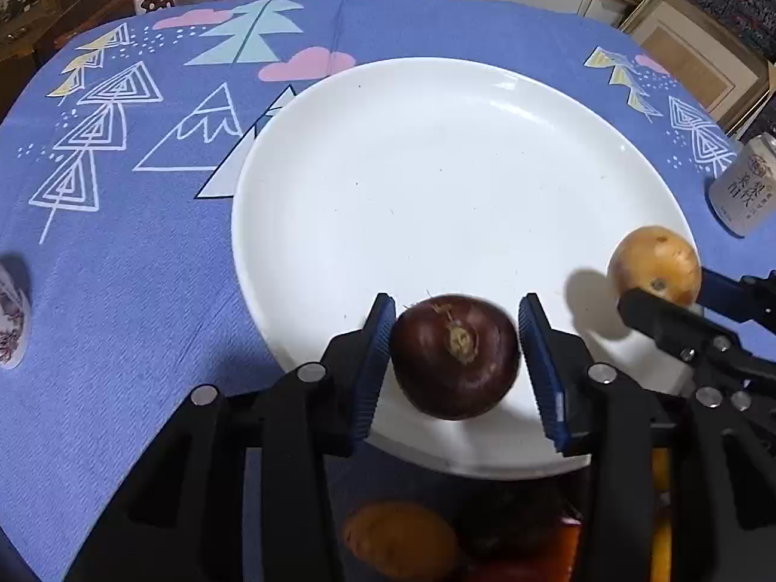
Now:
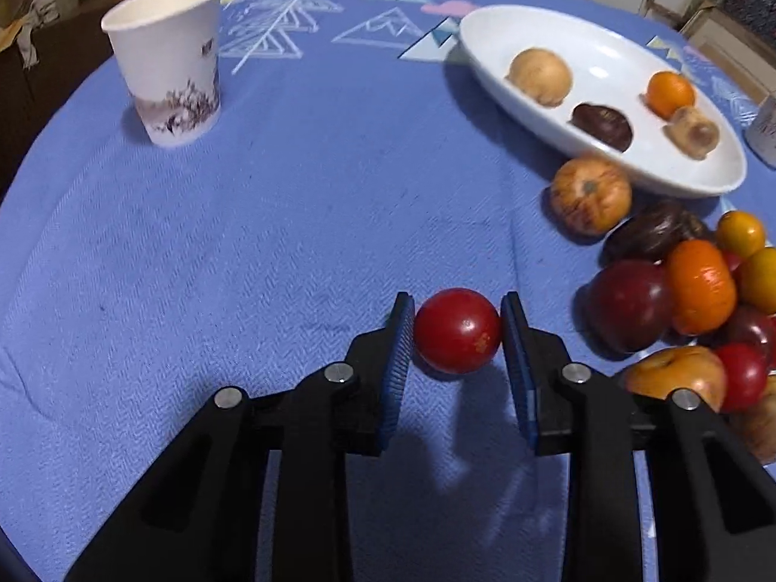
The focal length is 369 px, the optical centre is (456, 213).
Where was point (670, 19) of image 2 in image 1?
[619, 2]
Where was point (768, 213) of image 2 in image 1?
hidden
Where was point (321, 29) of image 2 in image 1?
[130, 144]
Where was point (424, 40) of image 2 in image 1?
[240, 148]
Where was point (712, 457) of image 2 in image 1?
on the gripper
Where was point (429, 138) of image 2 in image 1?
[209, 374]
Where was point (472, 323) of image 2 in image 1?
out of view
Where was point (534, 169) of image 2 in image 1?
hidden
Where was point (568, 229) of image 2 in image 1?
hidden
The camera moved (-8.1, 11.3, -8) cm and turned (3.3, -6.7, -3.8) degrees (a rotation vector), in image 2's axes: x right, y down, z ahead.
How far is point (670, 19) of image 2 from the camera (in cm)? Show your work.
In image 1: (619, 2)
Lens distortion: too large to triangulate
Estimated depth: about 125.4 cm
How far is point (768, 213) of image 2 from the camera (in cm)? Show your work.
In image 1: hidden, so can't triangulate
Estimated depth: about 25.5 cm
